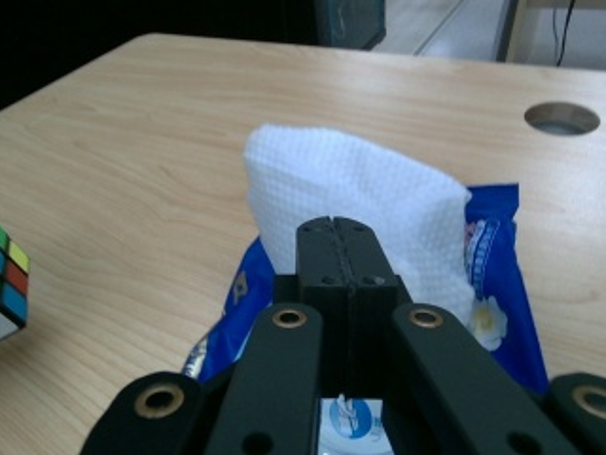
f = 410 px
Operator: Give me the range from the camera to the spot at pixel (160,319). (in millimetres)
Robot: 230 mm
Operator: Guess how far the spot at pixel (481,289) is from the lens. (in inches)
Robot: 6.6 in
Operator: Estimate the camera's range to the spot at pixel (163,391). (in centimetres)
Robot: 5.6 cm
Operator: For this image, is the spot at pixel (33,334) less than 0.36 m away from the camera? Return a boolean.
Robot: true
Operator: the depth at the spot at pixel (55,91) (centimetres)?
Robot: 48.7 cm
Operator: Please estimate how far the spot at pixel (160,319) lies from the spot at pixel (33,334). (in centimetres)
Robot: 7.7 cm
